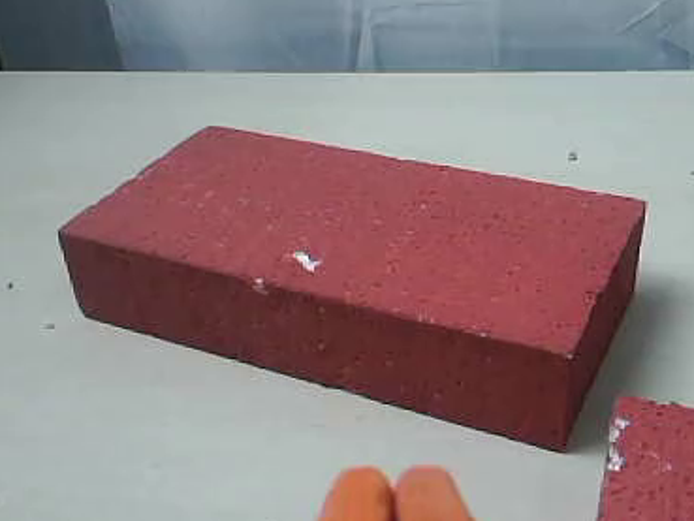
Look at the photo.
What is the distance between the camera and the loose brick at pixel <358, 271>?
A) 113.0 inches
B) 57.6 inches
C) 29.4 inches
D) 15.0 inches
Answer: D) 15.0 inches
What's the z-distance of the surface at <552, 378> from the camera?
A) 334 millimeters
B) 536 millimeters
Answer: A) 334 millimeters
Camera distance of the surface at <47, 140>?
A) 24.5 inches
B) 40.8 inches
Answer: A) 24.5 inches
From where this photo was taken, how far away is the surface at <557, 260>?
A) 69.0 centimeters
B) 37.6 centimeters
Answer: B) 37.6 centimeters
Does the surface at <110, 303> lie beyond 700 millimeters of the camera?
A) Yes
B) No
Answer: B) No
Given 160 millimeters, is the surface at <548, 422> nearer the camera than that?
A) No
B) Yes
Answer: A) No
